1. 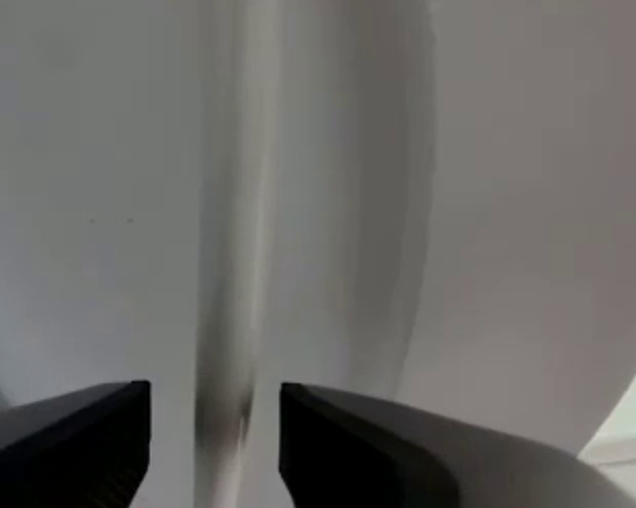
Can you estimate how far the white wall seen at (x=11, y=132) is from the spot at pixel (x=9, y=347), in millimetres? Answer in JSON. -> {"estimate_mm": 275}
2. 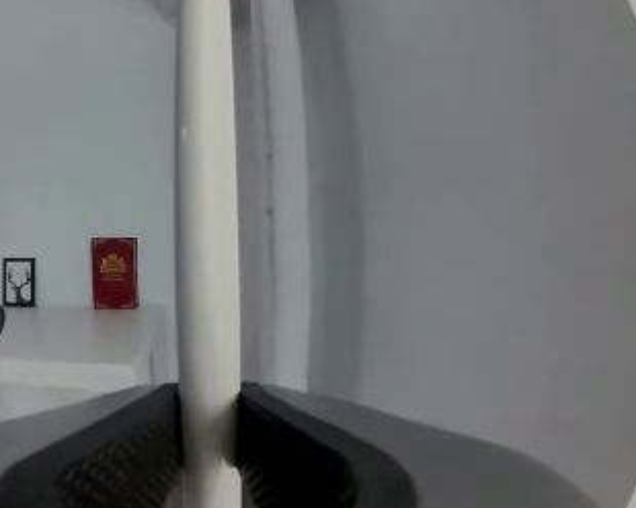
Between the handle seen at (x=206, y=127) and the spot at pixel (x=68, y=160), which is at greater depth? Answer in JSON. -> {"estimate": "spot at pixel (x=68, y=160)"}
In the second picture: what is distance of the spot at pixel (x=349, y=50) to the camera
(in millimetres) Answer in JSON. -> {"estimate_mm": 794}
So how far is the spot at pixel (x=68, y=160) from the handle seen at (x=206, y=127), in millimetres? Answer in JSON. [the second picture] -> {"estimate_mm": 1284}
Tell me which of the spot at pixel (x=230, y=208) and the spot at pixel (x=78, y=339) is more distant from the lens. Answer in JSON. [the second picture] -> {"estimate": "spot at pixel (x=78, y=339)"}
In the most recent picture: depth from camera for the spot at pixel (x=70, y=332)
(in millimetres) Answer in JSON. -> {"estimate_mm": 638}
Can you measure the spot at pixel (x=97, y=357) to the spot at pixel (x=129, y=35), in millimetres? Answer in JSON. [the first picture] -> {"estimate_mm": 199}
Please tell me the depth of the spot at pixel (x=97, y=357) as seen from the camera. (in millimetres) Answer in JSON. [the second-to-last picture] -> {"estimate_mm": 172}
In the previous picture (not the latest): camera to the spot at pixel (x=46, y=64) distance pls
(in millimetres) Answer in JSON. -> {"estimate_mm": 86}
